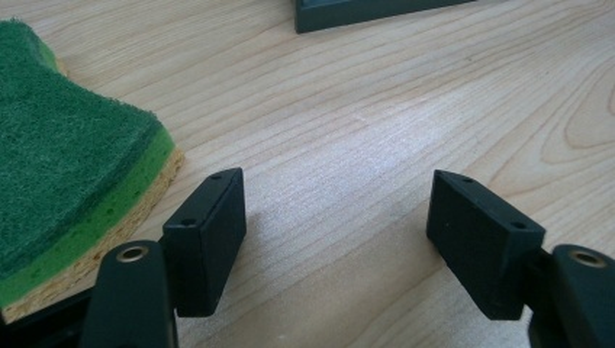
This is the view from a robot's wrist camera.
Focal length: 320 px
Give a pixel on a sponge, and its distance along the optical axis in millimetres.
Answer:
x=65, y=174, 86 mm
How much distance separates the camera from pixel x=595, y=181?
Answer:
The camera is 119 mm from pixel x=595, y=181.
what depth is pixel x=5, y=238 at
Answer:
The camera is 78 mm from pixel x=5, y=238.
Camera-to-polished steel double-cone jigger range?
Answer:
I can't answer that: there isn't a polished steel double-cone jigger in the photo.
